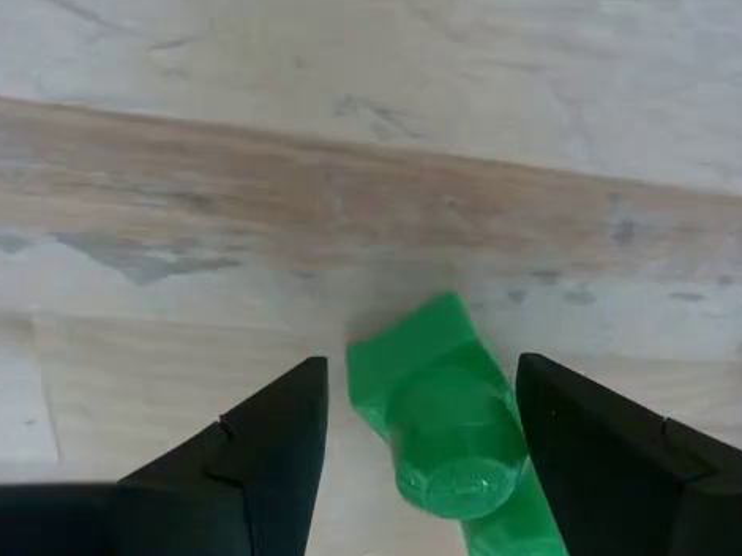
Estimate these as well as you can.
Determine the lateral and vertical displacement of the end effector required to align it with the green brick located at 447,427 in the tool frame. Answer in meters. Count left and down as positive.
-0.004, 0.004
